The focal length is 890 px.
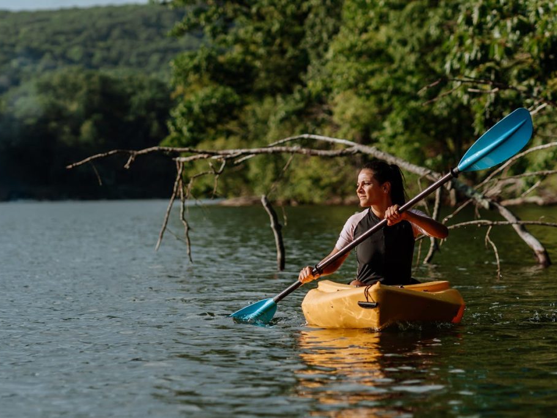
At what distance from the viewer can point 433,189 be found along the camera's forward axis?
757cm

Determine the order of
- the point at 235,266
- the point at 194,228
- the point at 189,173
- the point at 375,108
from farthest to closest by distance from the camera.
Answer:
the point at 189,173, the point at 375,108, the point at 194,228, the point at 235,266

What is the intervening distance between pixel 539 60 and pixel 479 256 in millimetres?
4283

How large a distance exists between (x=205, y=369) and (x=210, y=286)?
5.36 metres

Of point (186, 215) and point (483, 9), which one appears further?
point (186, 215)

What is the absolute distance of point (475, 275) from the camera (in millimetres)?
12677

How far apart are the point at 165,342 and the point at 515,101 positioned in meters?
8.29

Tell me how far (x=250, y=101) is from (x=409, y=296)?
38.5m

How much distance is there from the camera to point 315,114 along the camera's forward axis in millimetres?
43146

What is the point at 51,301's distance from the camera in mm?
10502

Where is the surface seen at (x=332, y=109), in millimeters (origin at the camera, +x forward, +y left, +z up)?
(41235, -2490, 4611)

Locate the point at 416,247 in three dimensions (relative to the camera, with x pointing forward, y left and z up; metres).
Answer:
(18.59, -2.87, -0.80)

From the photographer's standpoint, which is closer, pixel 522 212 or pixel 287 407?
pixel 287 407

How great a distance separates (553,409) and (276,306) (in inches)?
166

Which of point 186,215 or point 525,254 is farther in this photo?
point 186,215

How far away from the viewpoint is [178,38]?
1726 inches

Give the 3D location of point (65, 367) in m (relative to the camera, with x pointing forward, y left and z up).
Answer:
(6.57, 1.57, -1.16)

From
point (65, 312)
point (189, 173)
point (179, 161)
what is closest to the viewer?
point (65, 312)

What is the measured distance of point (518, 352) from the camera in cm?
680

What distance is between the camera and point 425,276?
41.8ft

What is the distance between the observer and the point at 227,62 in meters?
43.5

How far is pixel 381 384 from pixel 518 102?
9108 mm

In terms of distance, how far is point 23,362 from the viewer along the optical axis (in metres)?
6.77
